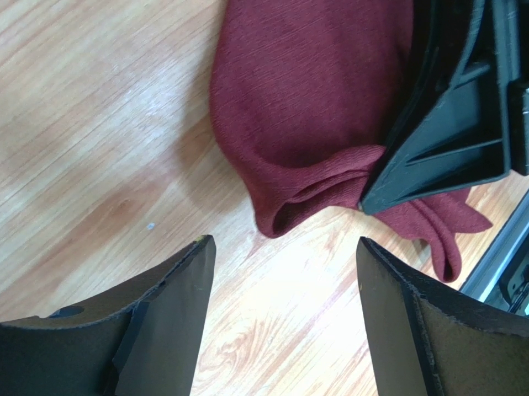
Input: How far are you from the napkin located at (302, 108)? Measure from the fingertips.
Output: approx. 0.085 m
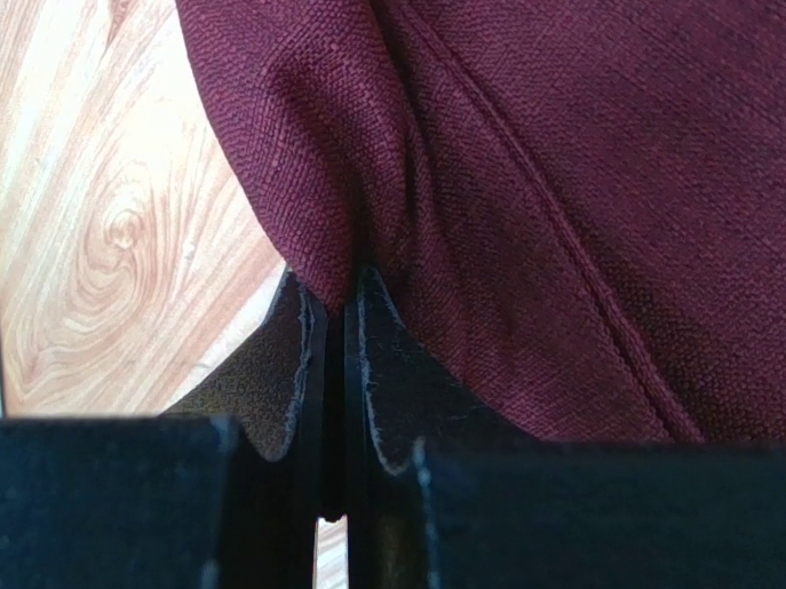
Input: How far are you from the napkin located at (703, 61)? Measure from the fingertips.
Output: approx. 0.077 m
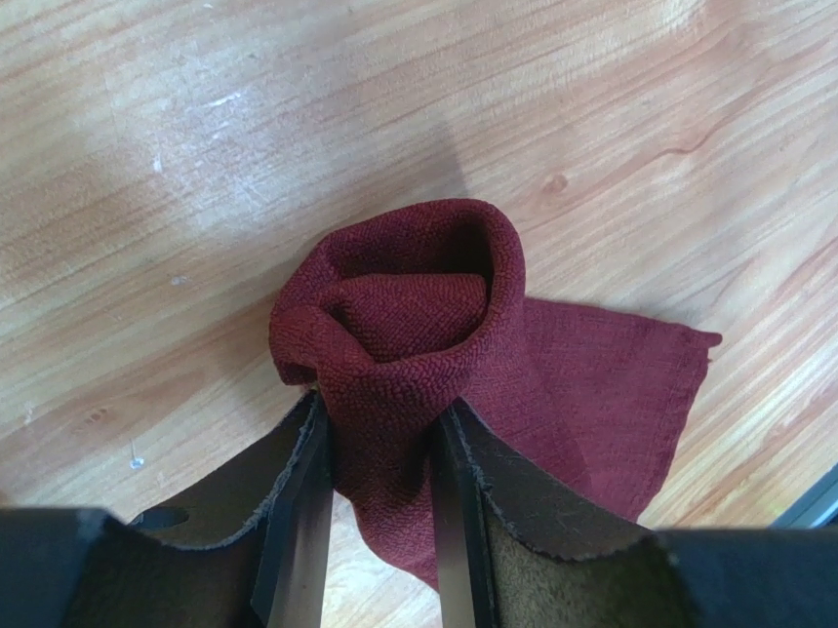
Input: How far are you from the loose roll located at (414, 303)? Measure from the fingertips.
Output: approx. 0.025 m
